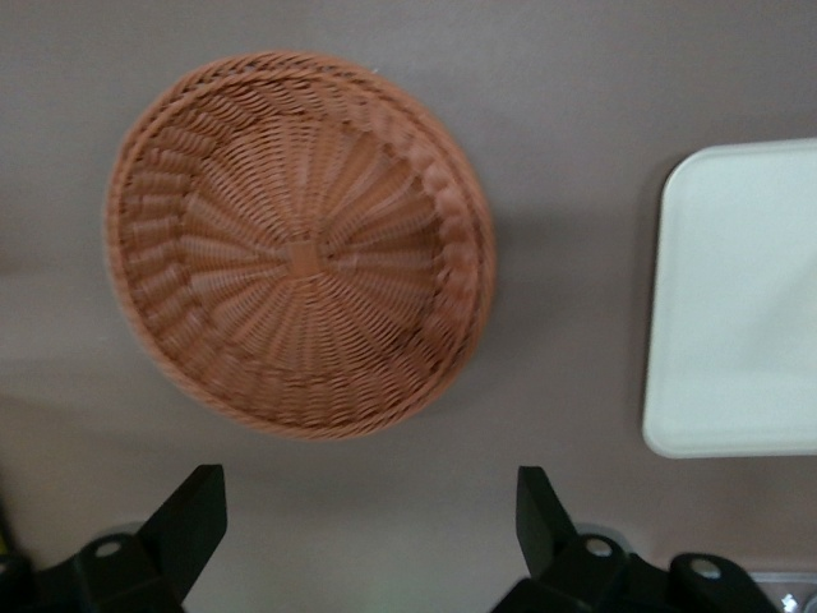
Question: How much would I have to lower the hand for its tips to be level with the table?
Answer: To bring its tips level with the table, the hand must descend 26.7 cm.

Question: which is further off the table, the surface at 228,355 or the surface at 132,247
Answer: Of the surface at 228,355 and the surface at 132,247, the surface at 132,247 is higher.

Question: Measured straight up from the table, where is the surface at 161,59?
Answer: The surface at 161,59 is 0.0 cm above the table.

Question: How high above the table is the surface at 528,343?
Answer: The surface at 528,343 is 0.0 cm above the table.

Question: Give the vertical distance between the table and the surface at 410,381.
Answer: The surface at 410,381 is 4.0 cm above the table.

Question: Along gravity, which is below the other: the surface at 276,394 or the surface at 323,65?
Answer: Of the surface at 276,394 and the surface at 323,65, the surface at 276,394 is lower.

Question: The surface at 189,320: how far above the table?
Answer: The surface at 189,320 is 2.2 cm above the table.

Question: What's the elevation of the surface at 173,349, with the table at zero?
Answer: Measured up from the table, the surface at 173,349 is at 4.4 cm.

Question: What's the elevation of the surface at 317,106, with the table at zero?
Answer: The surface at 317,106 is 2.1 cm above the table.

